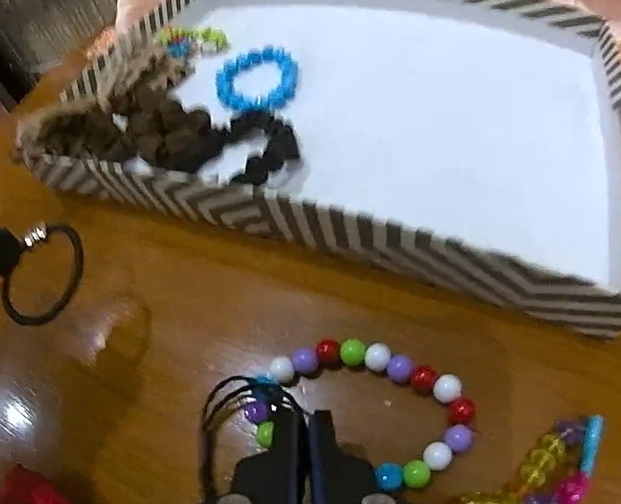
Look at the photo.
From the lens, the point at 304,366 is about 14.9 cm away.
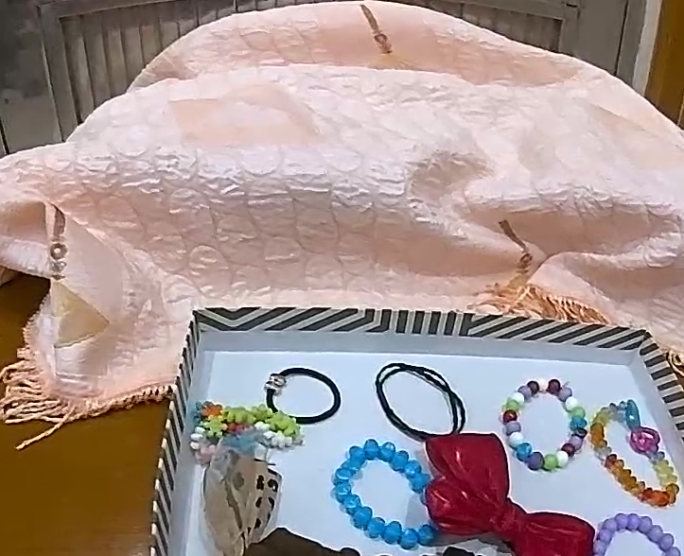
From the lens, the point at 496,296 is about 46.2 cm away.
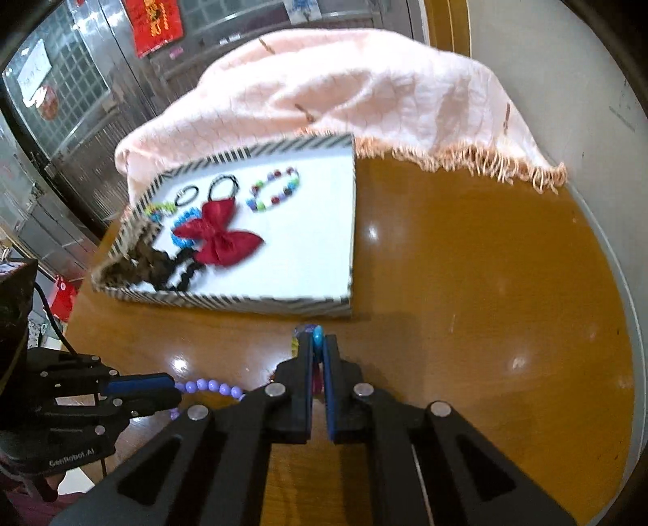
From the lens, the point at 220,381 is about 18.7 cm away.
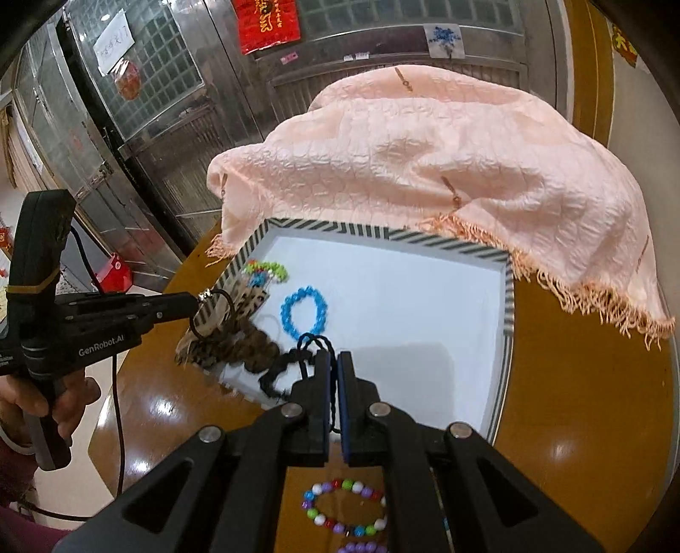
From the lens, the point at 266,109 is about 58.1 cm away.
